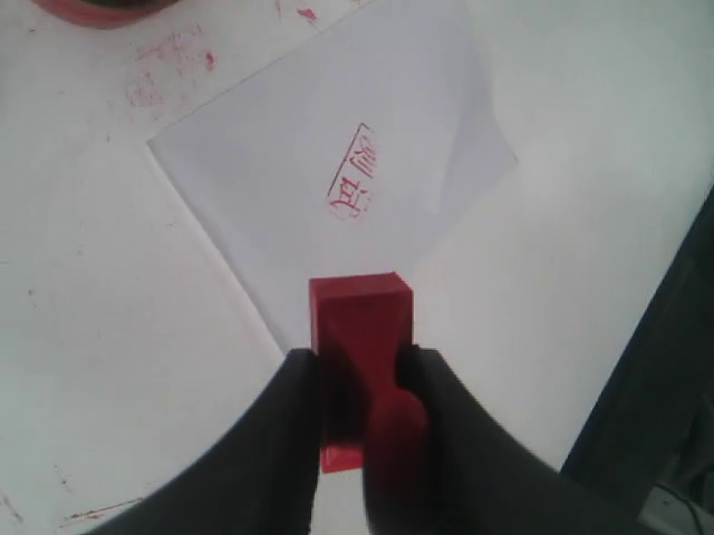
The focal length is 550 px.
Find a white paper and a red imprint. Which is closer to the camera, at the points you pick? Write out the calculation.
White paper: at (258, 134), depth ≈ 19.7 cm
Red imprint: at (351, 187), depth ≈ 22.1 cm
Comparison: 19.7 < 22.1
Answer: white paper
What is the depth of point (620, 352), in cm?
34.2
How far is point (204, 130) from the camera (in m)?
0.186
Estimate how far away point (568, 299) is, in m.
0.308
